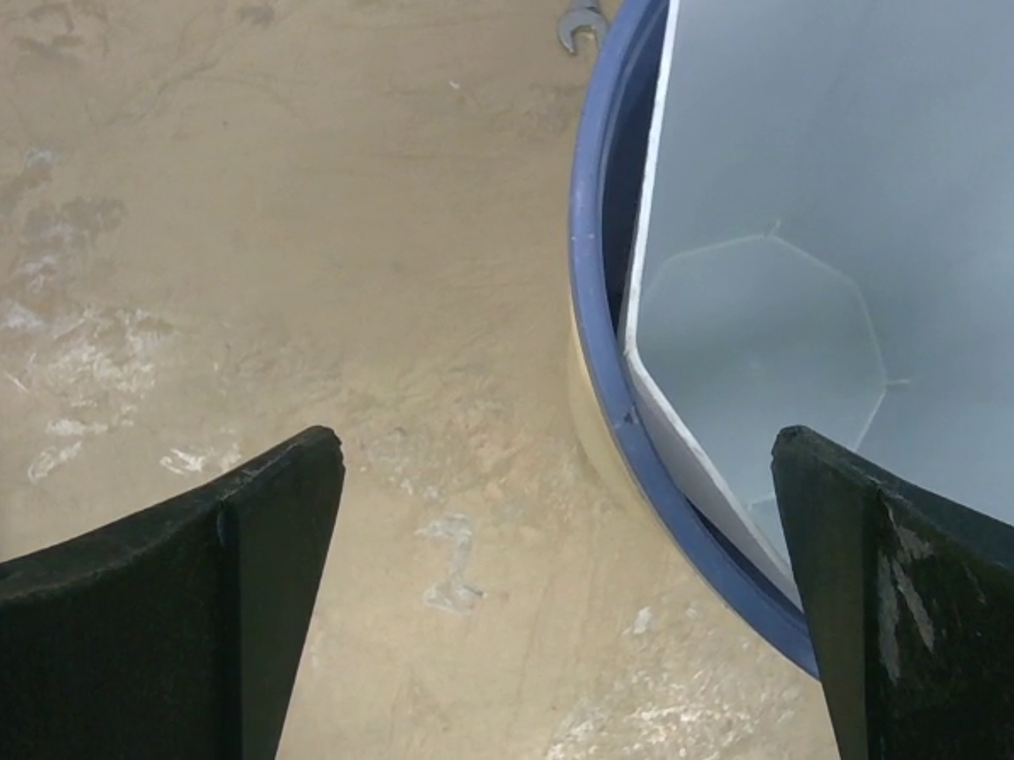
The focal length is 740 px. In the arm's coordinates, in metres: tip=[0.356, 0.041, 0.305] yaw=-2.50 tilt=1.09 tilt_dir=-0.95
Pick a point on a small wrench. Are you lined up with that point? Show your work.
Small wrench: pixel (584, 14)
Going straight down, the gripper lands at: (544, 485)
Gap right in the picture ≈ 0.025 m
Gap up in the picture ≈ 0.308 m
Picture right, in the arm's axes = (cos(yaw), sin(yaw)) = (cos(-2.50), sin(-2.50)) = (-0.801, -0.598)
Picture up, in the arm's axes = (-sin(yaw), cos(yaw)) = (0.598, -0.801)
Move = gap right × picture right + gap up × picture up = 0.025 × (-0.801, -0.598) + 0.308 × (0.598, -0.801) = (0.164, -0.262) m
New position = tip + move = (0.356, 0.041) + (0.164, -0.262) = (0.520, -0.221) m
Length of the move = √(0.164² + (-0.262)²) = 0.309 m
Lined up (within 0.02 m)? 0.309 ≥ 0.02, so no
